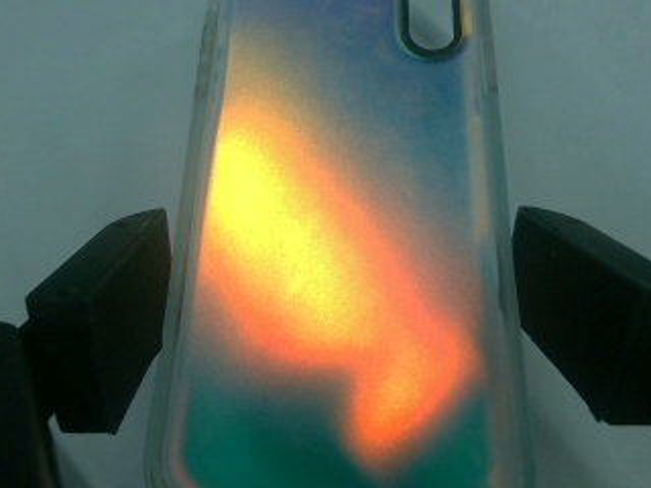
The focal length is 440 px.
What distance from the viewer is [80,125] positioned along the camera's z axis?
13.8cm

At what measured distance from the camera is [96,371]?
6.7cm

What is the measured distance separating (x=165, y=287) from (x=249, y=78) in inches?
2.03

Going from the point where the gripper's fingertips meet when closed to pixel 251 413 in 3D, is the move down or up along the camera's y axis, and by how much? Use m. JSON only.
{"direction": "down", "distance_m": 0.025}

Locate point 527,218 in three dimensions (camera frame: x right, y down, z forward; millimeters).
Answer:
(42, -5, 93)

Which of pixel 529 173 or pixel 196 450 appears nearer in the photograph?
pixel 196 450

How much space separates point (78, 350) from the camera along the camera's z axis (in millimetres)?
65

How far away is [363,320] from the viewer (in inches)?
3.40

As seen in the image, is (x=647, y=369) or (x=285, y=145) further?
(x=285, y=145)

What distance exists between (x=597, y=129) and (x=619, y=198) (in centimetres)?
2.3

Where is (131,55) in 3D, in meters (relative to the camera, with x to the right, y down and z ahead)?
(-0.066, -0.064, 0.146)

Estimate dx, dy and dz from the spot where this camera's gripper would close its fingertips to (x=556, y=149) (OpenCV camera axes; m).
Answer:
(0.063, -0.034, 0.020)

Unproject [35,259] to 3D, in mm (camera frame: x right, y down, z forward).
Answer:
(-84, 4, 124)

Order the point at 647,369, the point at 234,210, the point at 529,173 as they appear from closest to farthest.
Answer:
the point at 647,369 < the point at 234,210 < the point at 529,173

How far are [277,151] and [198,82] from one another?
0.187 ft

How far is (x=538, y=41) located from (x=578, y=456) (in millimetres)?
123

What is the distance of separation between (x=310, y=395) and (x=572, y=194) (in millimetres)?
96

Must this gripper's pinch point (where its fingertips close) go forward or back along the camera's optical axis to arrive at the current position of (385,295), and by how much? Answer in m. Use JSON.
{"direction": "back", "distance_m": 0.025}

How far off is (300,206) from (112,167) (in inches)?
2.92

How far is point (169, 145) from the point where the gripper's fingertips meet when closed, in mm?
68

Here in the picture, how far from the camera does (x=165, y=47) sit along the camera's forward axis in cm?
14.7

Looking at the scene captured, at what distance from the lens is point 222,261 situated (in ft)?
0.292

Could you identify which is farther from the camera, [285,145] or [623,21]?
[623,21]

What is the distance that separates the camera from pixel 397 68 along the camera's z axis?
103 millimetres

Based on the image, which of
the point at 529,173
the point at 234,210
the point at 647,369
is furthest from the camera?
the point at 529,173

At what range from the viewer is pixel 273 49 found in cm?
10.4

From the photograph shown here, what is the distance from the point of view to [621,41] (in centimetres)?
14.4
